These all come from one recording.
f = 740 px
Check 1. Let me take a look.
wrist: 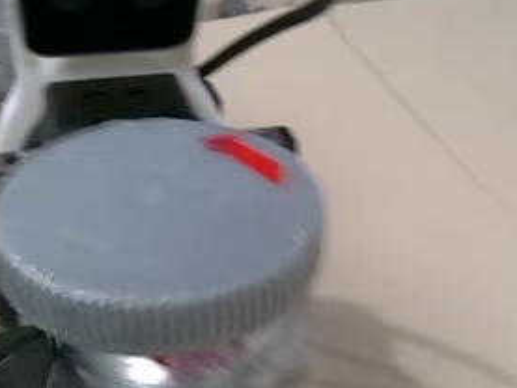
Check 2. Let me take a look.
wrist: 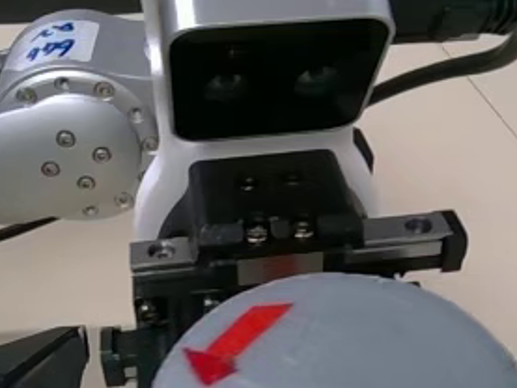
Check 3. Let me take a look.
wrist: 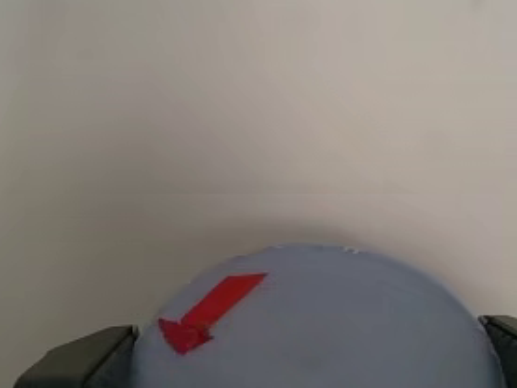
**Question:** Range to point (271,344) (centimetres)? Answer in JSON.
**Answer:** {"result_cm": 8.9}

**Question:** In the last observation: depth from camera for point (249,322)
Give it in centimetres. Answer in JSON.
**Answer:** {"result_cm": 9.2}

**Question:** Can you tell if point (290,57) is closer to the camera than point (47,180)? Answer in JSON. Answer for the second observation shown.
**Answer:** {"result": true}

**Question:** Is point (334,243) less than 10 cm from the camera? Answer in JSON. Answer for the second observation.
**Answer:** {"result": false}

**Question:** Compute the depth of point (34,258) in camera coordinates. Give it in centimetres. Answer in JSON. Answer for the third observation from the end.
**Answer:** {"result_cm": 9.5}

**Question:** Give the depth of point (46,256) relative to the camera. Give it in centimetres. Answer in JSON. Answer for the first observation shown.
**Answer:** {"result_cm": 9.5}

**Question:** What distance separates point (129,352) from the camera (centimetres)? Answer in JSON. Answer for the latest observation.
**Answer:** {"result_cm": 9.1}

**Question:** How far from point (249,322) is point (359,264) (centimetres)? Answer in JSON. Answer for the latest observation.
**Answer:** {"result_cm": 1.8}

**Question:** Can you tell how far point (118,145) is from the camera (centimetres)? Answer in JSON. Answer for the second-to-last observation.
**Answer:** {"result_cm": 22.9}

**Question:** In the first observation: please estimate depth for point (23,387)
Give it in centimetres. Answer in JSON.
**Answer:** {"result_cm": 8.3}

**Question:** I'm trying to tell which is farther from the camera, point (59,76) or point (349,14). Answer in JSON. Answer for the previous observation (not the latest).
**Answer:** {"result": "point (59,76)"}

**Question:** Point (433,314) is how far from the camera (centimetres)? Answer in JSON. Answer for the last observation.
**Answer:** {"result_cm": 9.3}

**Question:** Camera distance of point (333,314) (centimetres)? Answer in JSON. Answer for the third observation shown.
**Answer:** {"result_cm": 9.2}

